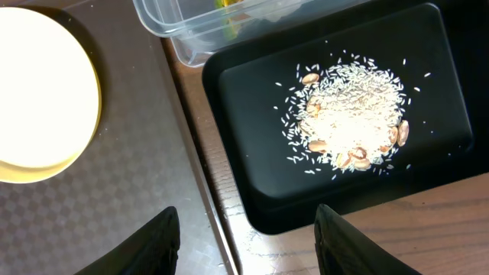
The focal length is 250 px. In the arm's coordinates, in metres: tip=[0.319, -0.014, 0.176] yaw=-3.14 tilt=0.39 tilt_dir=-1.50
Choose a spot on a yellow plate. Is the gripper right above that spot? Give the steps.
Yellow plate: pixel (50, 87)
Going straight down, the gripper lands at: (247, 161)
Gap right in the picture ≈ -0.225 m
Gap up in the picture ≈ 0.081 m
Picture right, in the arm's axes = (cos(yaw), sin(yaw)) = (cos(-3.14), sin(-3.14)) = (-1.000, -0.002)
Picture up, in the arm's axes = (-sin(yaw), cos(yaw)) = (0.002, -1.000)
Move = gap right × picture right + gap up × picture up = -0.225 × (-1.000, -0.002) + 0.081 × (0.002, -1.000) = (0.225, -0.081) m
Target = tip + move = (0.319, -0.014) + (0.225, -0.081) = (0.544, -0.095) m
Length of the move = √(0.225² + (-0.081)²) = 0.239 m
Lined up (within 0.02 m)? 0.239 ≥ 0.02, so no
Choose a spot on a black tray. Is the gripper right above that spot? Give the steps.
Black tray: pixel (387, 31)
Going straight down, the gripper lands at: (247, 161)
Gap right in the picture ≈ 0.148 m
Gap up in the picture ≈ 0.143 m
Picture right, in the arm's axes = (cos(yaw), sin(yaw)) = (cos(-3.14), sin(-3.14)) = (-1.000, -0.002)
Picture up, in the arm's axes = (-sin(yaw), cos(yaw)) = (0.002, -1.000)
Move = gap right × picture right + gap up × picture up = 0.148 × (-1.000, -0.002) + 0.143 × (0.002, -1.000) = (-0.148, -0.143) m
Target = tip + move = (0.319, -0.014) + (-0.148, -0.143) = (0.171, -0.157) m
Length of the move = √((-0.148)² + (-0.143)²) = 0.206 m
Lined up (within 0.02 m)? 0.206 ≥ 0.02, so no
